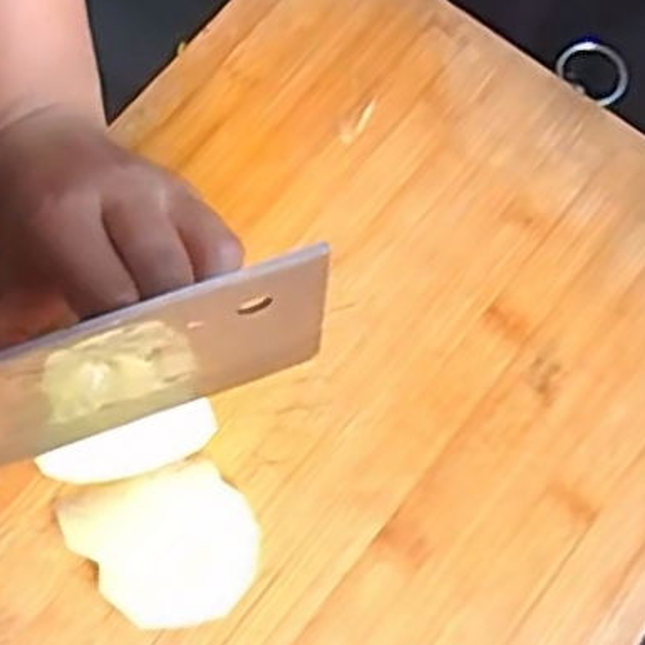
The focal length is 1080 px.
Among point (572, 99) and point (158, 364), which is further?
point (572, 99)

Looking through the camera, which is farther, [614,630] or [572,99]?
[572,99]

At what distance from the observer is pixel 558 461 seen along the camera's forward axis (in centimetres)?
41.8

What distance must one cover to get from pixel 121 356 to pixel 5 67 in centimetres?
14.9

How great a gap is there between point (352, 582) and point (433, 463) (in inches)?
2.09

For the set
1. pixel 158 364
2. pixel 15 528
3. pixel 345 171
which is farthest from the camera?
pixel 345 171

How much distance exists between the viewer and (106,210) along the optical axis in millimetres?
336

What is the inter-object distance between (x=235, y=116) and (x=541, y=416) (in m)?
0.167

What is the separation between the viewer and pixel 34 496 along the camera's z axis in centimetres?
39.2

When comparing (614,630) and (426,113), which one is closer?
(614,630)

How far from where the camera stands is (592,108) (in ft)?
1.511

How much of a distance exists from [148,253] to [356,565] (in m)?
0.145

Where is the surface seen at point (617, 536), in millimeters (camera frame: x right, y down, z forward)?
(102, 75, 410)

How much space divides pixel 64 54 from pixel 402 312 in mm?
162

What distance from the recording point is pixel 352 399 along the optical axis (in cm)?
41.6

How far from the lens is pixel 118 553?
384 millimetres

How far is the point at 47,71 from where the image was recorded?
0.387m

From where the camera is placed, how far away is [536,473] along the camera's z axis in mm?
416

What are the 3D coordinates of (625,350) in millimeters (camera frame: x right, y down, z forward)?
(112, 10, 432)

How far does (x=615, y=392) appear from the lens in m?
0.427

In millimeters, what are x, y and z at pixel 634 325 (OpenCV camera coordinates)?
(116, 1, 435)

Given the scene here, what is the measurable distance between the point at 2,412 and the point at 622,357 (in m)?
0.242

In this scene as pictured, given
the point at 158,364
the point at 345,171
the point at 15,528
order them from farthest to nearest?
1. the point at 345,171
2. the point at 15,528
3. the point at 158,364
